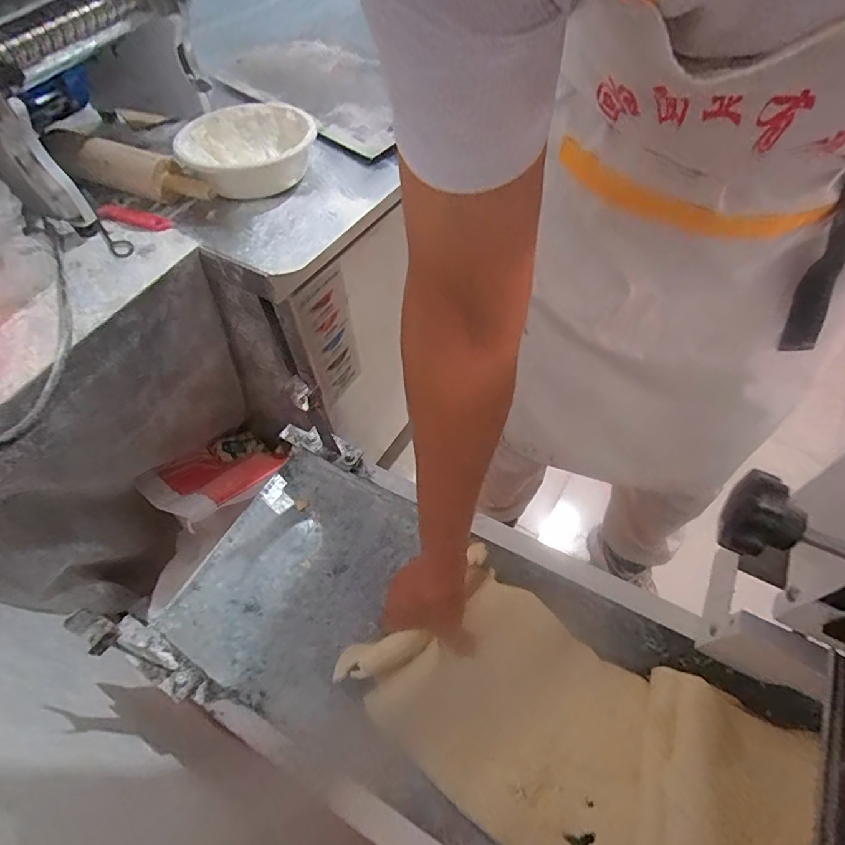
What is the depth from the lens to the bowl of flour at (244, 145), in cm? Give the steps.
Edges: (172, 145), (312, 145)
Physical size across the line of sight ~ 20.6 cm
Apparent size = 312 - 172 = 140 px
Focal length ~ 480 px
Depth = focal length * physical size / apparent size = 480 * 20.6 / 140 = 70.6 cm
